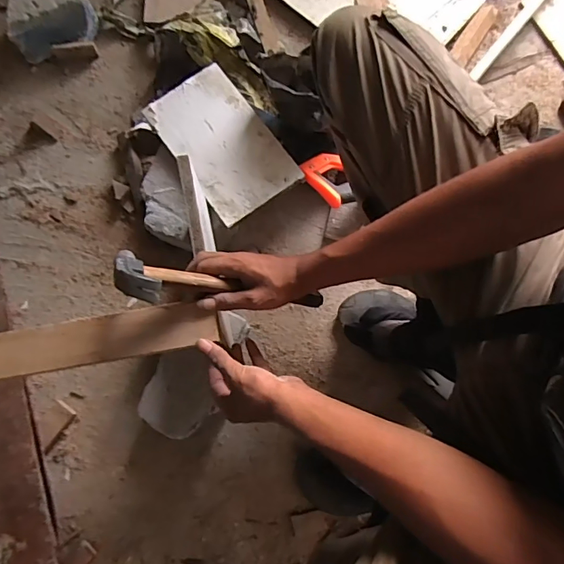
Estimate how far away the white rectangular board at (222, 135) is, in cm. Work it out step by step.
Edges: (178, 85), (266, 202)
Physical size: about 23.6 cm
Size in the image = sqrt((266 - 178)^2 + (202 - 85)^2) = 146 px
Focal length: about 450 px
Distance = focal length * physical size / size in the image = 450 * 23.6 / 146 = 72.7 cm
